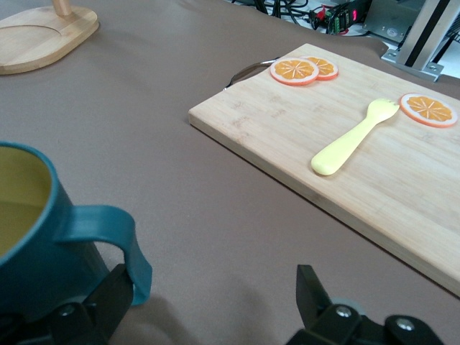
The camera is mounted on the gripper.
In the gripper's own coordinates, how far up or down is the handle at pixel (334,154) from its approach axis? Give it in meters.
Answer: The gripper's vertical error to the handle at pixel (334,154), expressed in its own frame, is 0.073 meters up.
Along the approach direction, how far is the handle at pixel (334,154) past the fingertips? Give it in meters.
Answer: About 0.085 meters.
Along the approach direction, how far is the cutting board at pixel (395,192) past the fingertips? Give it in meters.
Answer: About 0.067 meters.
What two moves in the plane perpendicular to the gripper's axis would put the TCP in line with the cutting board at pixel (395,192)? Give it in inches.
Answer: In the gripper's frame, pointing the fingers straight at the cutting board at pixel (395,192) calls for a shift of 5.7 inches right and 1.7 inches up.
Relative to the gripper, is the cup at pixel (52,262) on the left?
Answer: yes
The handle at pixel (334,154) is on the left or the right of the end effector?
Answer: Should be right.
